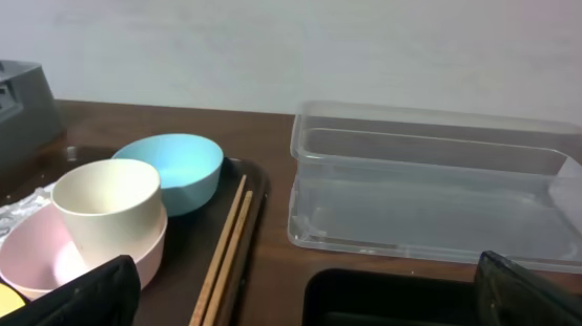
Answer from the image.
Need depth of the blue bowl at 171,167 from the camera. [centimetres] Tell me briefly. About 43 cm.
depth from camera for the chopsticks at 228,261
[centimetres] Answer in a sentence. I'd say 31 cm.
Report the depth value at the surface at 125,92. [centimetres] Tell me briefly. 64 cm, roughly.
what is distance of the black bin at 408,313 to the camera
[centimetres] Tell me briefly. 26 cm from the camera.
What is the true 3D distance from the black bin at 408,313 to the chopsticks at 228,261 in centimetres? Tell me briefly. roughly 16 cm
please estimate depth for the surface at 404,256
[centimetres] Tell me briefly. Around 33 cm.
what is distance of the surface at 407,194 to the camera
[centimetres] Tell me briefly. Around 31 cm.
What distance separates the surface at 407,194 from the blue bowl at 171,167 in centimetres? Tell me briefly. About 28 cm apart.
